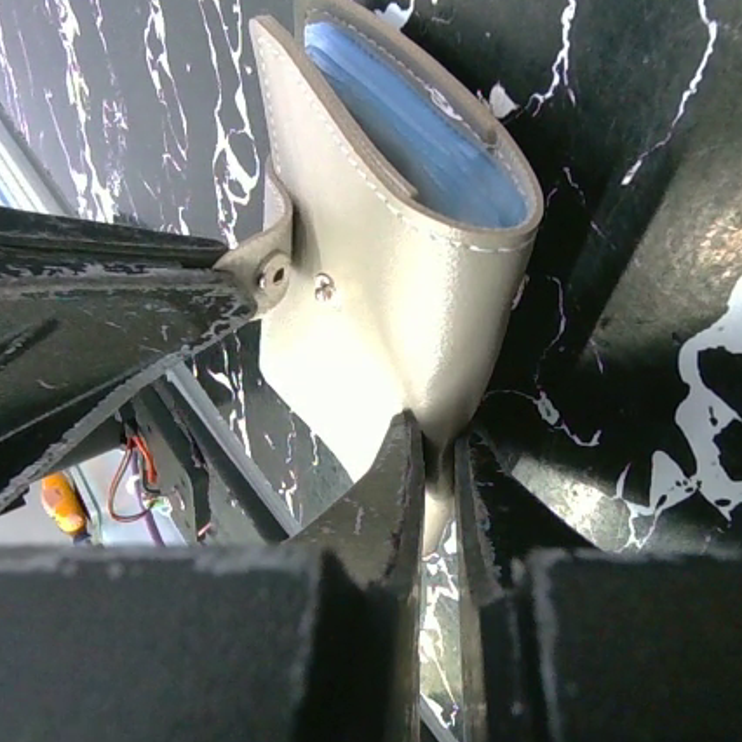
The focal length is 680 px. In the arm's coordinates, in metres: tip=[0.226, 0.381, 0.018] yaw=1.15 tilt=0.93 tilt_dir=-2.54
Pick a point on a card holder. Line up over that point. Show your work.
Card holder: pixel (394, 253)
Going straight down, the gripper lands at: (474, 421)
Gap right in the image ≈ 0.013 m (measured parallel to the ground, though from here the point appears left of the landing spot)
Gap up in the image ≈ 0.049 m
Image right, in the arm's axes = (cos(yaw), sin(yaw)) = (cos(1.15), sin(1.15)) = (0.408, 0.913)
Image up, in the arm's axes = (-sin(yaw), cos(yaw)) = (-0.913, 0.408)
Move = gap right × image right + gap up × image up = 0.013 × (0.408, 0.913) + 0.049 × (-0.913, 0.408) = (-0.039, 0.032) m
Goal = tip + move = (0.226, 0.381) + (-0.039, 0.032) = (0.187, 0.413) m
Distance to move = √((-0.039)² + 0.032²) = 0.050 m
Lined up before the move (within 0.02 m)? 0.050 ≥ 0.02, so no
